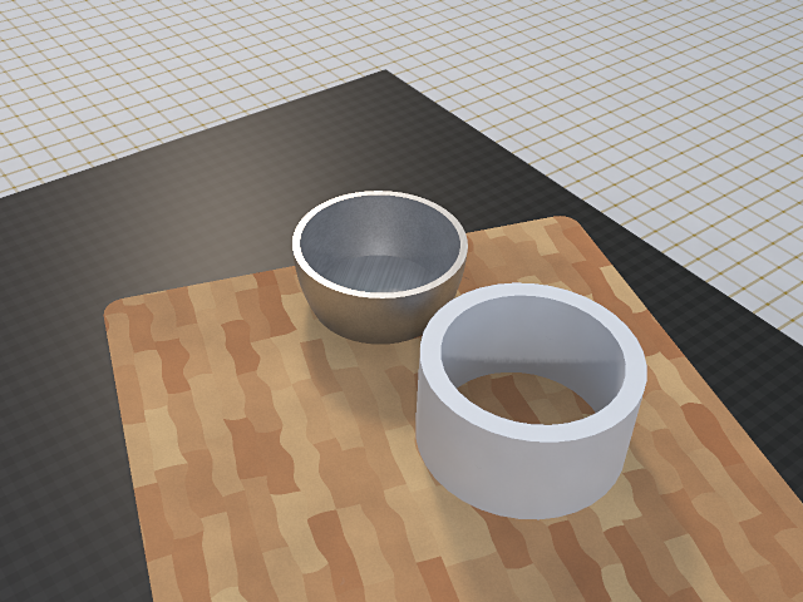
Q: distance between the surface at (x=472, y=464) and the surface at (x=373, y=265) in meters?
0.160
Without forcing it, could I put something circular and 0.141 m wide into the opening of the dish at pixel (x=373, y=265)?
No
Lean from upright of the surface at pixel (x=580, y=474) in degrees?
0
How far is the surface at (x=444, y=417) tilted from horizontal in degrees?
90
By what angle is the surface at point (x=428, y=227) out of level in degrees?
82
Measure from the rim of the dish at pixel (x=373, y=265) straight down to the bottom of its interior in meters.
0.034
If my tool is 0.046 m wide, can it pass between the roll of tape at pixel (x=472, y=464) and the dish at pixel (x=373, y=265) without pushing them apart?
No
